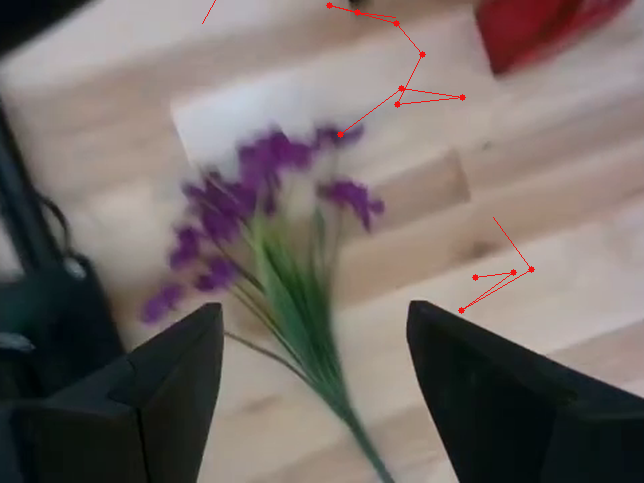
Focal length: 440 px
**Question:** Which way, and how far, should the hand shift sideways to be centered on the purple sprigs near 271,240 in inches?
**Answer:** left by 0.7 inches

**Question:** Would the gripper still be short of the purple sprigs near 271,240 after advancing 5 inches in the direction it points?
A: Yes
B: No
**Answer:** A

